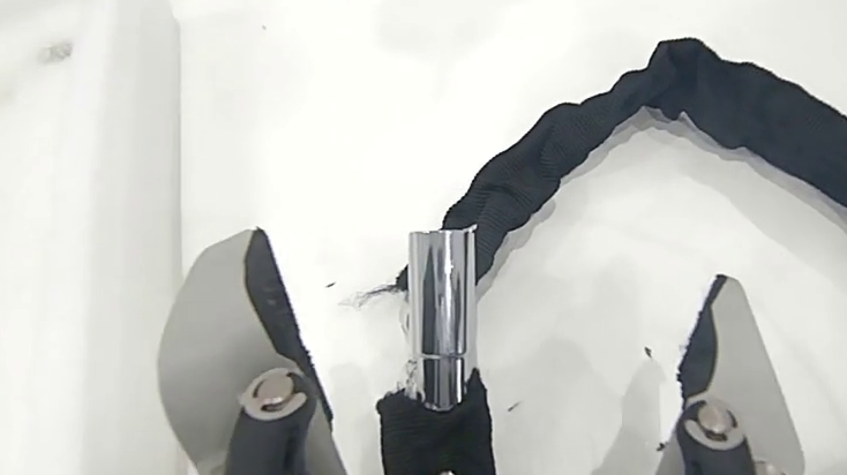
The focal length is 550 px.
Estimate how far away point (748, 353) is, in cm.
10.2
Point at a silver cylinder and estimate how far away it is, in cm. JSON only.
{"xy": [440, 259], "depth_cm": 14.7}
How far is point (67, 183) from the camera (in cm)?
17.3
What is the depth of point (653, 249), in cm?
19.4
